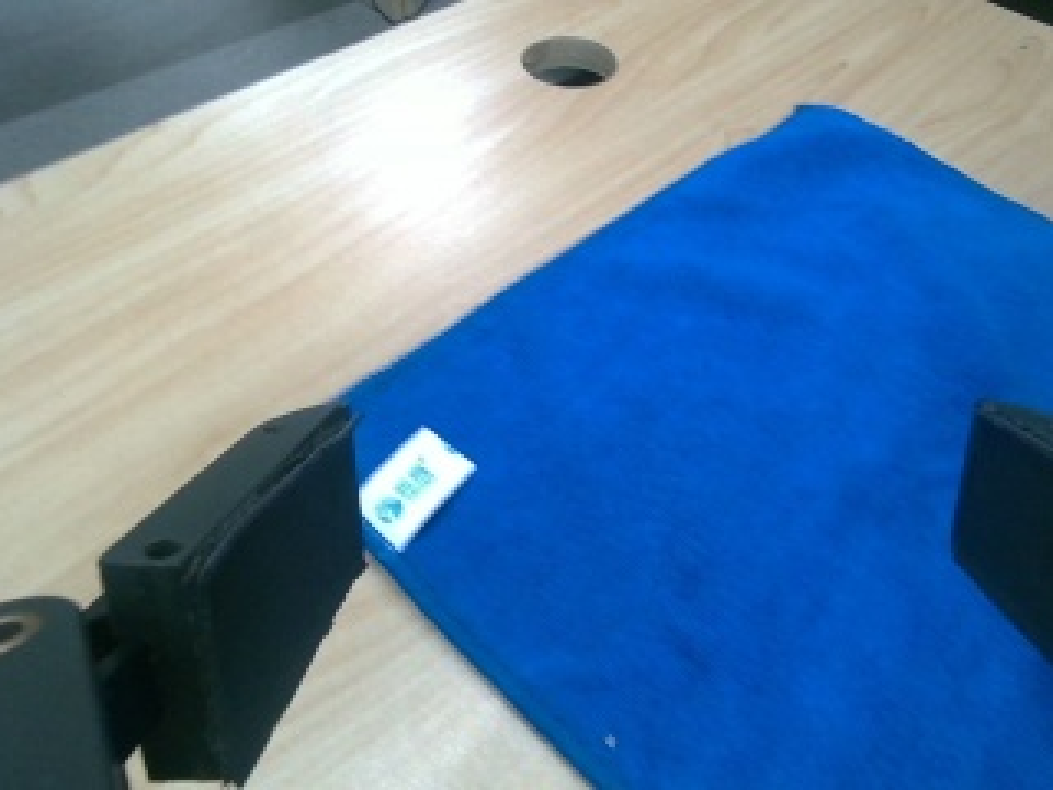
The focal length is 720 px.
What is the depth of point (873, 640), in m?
0.195
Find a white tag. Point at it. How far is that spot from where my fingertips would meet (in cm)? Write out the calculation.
Where the fingertips would meet: at (641, 442), depth ≈ 11.4 cm
White tag: at (426, 469), depth ≈ 21.7 cm
Ahead = object depth - fingertip depth = 21.7 - 11.4 = 10.3 cm
Right of the fingertips ≈ -5.6 cm
Down from the fingertips ≈ 1.5 cm
Straight-line distance = √(ahead² + right² + down²) = √(10.3² + (-5.6)² + 1.5²) = 11.8 cm
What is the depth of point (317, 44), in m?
1.425
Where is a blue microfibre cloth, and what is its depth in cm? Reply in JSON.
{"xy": [682, 567], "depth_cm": 20.5}
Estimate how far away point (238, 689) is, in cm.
6.6
